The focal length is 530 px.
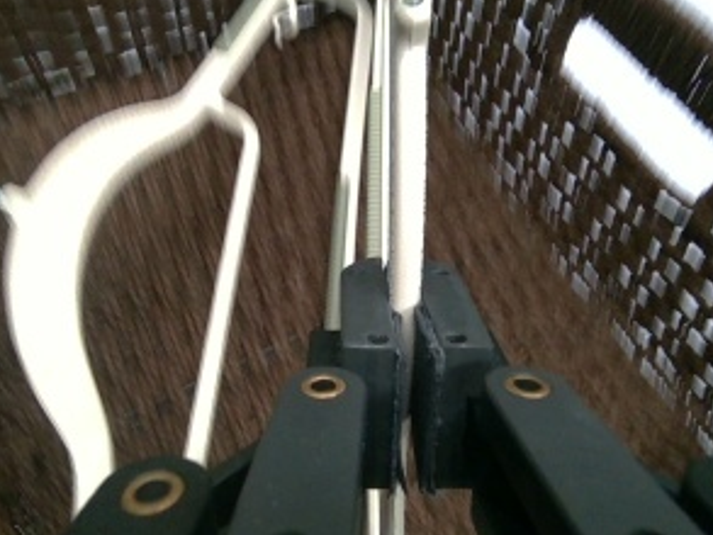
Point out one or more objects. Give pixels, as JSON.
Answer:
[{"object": "pale hanger", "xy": [405, 164]}]

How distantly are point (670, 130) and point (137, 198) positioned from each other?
8.93 inches

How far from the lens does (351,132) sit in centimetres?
28.4

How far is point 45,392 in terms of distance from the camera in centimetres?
20.6

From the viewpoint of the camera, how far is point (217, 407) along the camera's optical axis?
212 mm

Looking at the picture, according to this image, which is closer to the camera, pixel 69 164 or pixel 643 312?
pixel 643 312

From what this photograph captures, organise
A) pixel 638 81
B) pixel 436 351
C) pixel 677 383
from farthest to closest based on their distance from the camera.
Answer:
pixel 677 383, pixel 638 81, pixel 436 351

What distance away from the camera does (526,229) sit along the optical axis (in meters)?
0.267

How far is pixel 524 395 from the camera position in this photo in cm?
7.0

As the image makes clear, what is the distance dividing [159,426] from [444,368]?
0.164m

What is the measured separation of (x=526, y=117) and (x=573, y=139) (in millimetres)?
29

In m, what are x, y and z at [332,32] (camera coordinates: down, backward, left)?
(-0.141, -0.318, 0.015)

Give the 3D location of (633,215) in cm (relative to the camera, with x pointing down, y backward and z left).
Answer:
(-2.1, -21.9, -11.4)

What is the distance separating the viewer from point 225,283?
23.7cm

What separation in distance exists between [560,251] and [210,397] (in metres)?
0.177

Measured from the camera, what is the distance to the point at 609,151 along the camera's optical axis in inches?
8.63

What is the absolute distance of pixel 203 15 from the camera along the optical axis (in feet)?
0.928

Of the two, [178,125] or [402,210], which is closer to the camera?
[402,210]
